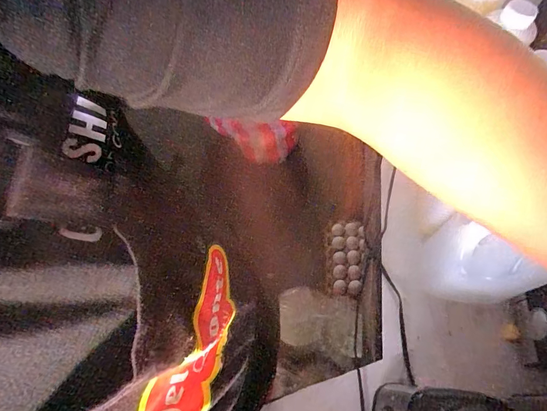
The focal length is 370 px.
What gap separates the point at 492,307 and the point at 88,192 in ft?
2.00

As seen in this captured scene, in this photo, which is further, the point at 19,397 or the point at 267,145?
the point at 267,145

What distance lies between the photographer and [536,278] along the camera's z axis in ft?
1.54

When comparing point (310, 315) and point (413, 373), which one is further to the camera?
point (310, 315)

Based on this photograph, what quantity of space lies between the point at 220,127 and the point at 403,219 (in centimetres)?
93.4

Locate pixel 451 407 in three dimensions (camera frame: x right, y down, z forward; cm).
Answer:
(20.4, 23.1, 42.3)

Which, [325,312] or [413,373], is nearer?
[413,373]

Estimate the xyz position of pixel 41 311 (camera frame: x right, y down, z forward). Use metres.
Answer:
(-0.098, 0.045, 0.156)

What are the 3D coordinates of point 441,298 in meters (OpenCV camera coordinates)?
(0.275, 0.152, 0.606)

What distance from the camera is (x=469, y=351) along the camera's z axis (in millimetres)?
552

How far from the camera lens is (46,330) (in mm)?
155

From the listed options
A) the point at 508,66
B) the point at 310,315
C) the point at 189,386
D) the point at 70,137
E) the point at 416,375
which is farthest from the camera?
the point at 310,315

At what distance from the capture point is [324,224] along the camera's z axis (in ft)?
4.18

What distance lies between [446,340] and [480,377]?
0.06 metres

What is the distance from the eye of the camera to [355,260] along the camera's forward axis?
47.58 inches

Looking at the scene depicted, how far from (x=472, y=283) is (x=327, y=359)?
31.3cm

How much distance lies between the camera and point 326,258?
48.71 inches

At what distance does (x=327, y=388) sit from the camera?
0.53 meters

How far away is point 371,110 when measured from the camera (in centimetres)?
18.3

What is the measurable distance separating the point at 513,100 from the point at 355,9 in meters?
0.08

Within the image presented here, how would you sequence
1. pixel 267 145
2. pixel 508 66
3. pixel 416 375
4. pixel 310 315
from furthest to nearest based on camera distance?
1. pixel 267 145
2. pixel 310 315
3. pixel 416 375
4. pixel 508 66

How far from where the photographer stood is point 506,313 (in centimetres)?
56.9

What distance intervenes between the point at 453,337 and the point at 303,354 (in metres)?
0.28
